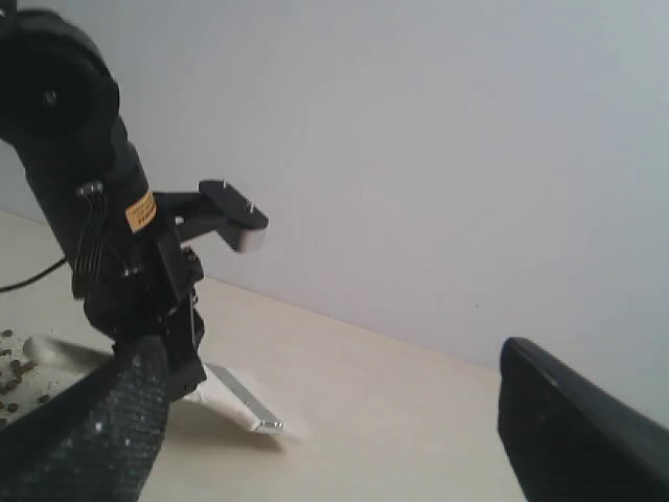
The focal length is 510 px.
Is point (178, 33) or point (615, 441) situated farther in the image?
point (178, 33)

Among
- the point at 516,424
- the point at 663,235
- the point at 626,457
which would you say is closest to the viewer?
the point at 626,457

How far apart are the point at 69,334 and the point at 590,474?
555mm

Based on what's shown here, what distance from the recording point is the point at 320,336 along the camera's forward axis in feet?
2.194

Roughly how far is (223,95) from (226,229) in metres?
0.368

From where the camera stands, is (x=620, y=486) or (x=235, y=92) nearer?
(x=620, y=486)

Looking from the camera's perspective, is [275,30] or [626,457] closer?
[626,457]

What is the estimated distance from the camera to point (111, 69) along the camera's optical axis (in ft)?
2.323

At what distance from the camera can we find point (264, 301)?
720 millimetres

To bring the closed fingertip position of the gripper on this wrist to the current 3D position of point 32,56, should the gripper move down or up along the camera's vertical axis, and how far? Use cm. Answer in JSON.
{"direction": "up", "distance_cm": 11.2}

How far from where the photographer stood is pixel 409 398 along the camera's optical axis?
586mm

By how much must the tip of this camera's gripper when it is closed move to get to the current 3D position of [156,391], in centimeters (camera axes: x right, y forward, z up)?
(-3.7, -1.1, -0.2)

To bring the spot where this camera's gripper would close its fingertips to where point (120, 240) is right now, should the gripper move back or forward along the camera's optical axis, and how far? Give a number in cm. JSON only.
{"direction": "forward", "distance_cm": 18.4}

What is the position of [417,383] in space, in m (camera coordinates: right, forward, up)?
(0.102, 0.622, -0.183)

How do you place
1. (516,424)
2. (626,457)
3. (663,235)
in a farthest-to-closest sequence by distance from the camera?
(663,235) > (516,424) > (626,457)

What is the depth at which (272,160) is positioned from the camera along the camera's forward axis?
2.258ft

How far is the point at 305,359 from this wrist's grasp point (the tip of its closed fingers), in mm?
502

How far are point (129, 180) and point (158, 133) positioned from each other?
45.4 centimetres

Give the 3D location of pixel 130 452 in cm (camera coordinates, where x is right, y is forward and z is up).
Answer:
(-3.8, 9.8, -4.2)

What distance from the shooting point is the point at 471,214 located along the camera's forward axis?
2.120ft

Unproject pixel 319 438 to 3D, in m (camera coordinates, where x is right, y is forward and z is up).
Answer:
(-0.013, 0.483, -0.193)

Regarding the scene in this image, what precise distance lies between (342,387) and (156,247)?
1.074 ft

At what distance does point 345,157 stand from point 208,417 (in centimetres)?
35.2

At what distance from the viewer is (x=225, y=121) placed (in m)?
0.689

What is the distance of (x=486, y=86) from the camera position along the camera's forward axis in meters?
0.602

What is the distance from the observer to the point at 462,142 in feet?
2.050

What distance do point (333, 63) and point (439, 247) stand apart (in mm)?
267
